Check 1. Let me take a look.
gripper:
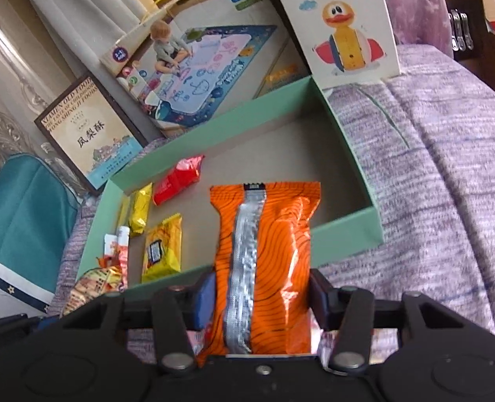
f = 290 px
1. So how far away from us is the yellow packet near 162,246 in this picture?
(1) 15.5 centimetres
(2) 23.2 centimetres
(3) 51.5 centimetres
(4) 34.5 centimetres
(4)
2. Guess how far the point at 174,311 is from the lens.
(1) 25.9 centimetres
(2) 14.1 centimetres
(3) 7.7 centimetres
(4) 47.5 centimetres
(3)
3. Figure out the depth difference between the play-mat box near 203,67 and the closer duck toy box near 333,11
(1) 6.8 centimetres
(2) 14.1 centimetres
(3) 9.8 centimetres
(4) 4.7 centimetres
(2)
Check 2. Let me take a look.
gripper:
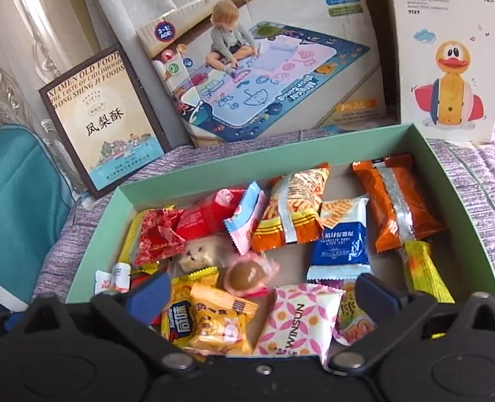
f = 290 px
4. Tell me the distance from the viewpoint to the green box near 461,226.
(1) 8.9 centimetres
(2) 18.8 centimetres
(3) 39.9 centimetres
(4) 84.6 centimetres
(2)
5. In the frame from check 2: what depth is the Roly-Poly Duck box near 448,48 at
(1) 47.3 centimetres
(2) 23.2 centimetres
(2)
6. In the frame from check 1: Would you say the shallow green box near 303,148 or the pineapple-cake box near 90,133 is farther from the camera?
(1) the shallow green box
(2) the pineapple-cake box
(2)
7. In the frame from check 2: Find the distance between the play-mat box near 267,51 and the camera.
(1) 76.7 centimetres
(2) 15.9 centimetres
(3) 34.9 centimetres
(3)
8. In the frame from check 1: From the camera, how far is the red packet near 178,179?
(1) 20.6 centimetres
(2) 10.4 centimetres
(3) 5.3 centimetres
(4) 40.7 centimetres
(4)
